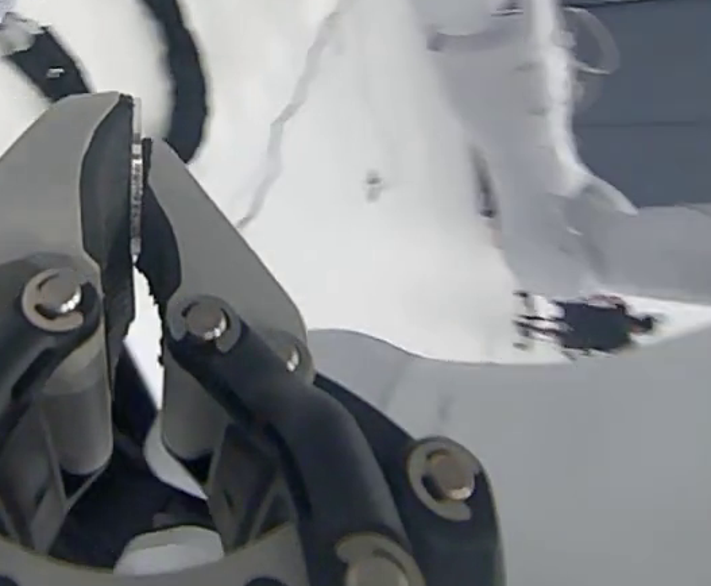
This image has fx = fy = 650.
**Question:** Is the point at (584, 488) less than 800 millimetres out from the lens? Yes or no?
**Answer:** Yes

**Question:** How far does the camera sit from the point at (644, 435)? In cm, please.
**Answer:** 44.0 centimetres

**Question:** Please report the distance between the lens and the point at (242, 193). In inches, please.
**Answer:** 24.1 inches

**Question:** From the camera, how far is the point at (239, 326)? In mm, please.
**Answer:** 90 millimetres

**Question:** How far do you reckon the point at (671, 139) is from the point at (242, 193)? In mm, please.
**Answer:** 4222 millimetres

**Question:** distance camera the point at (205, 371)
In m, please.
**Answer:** 0.086 metres

